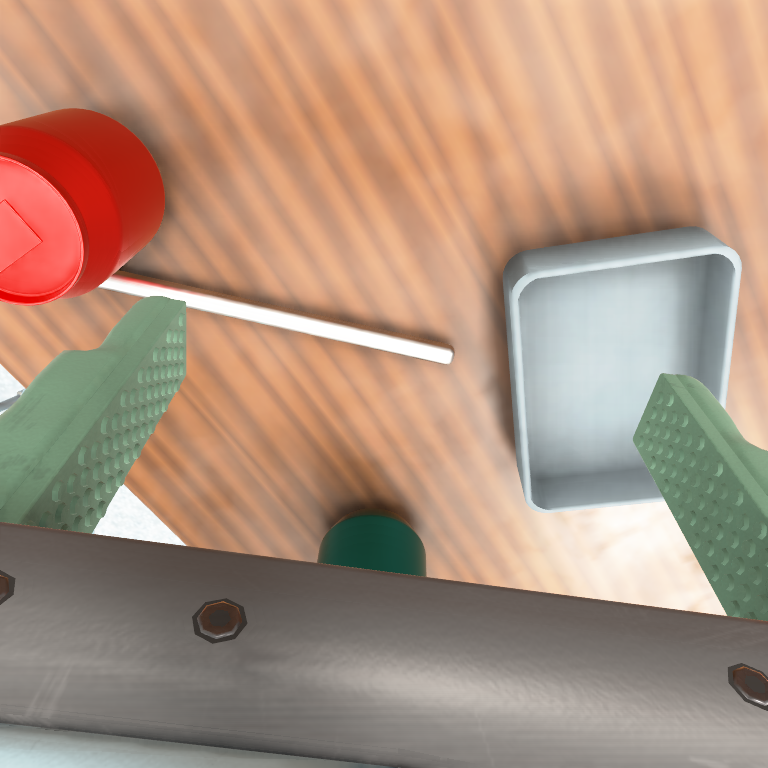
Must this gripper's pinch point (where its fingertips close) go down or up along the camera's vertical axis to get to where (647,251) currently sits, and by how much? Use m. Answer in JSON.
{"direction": "up", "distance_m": 0.043}

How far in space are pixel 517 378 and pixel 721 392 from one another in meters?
0.077

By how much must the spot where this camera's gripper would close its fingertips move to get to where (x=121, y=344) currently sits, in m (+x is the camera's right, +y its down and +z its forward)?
(-0.059, -0.005, -0.030)

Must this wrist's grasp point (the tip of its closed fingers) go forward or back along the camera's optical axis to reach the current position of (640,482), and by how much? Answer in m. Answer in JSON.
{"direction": "forward", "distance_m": 0.124}

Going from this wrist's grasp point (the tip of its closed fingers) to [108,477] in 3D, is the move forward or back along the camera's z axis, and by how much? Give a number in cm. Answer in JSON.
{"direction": "back", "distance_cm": 4.2}

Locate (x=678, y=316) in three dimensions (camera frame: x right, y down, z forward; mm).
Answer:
(116, -27, 253)

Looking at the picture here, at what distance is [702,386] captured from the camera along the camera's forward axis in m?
0.146

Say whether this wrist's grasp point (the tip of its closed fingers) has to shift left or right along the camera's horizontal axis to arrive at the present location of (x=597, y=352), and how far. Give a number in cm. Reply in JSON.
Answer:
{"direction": "right", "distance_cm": 7.9}

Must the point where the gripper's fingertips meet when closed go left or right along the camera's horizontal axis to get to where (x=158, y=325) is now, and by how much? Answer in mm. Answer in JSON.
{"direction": "left", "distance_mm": 55}

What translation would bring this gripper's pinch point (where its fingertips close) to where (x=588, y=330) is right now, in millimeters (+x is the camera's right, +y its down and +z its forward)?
(73, -19, 105)

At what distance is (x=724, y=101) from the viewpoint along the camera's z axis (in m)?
0.217

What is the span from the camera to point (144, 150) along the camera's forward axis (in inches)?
8.52

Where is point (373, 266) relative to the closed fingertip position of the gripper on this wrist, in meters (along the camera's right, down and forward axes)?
(-0.013, -0.043, 0.097)

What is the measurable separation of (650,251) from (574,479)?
0.363ft

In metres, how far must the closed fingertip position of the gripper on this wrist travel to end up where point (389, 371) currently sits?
0.121

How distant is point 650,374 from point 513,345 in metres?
0.071

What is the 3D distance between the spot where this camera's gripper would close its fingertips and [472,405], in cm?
13.2

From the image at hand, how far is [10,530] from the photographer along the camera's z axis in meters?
0.063

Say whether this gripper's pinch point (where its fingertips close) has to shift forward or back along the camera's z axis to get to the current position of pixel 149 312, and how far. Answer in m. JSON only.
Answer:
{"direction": "back", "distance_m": 0.018}

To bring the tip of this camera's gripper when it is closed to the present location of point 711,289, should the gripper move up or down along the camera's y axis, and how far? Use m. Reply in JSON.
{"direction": "up", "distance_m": 0.032}
